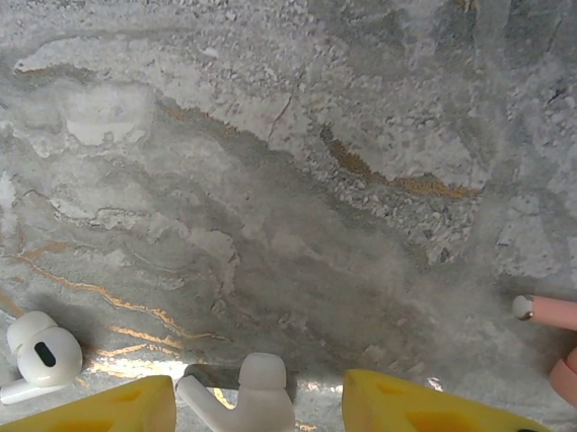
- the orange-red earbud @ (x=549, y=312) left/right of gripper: Right
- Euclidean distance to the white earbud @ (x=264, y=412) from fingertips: 1.3 centimetres
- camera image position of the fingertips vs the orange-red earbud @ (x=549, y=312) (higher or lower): Lower
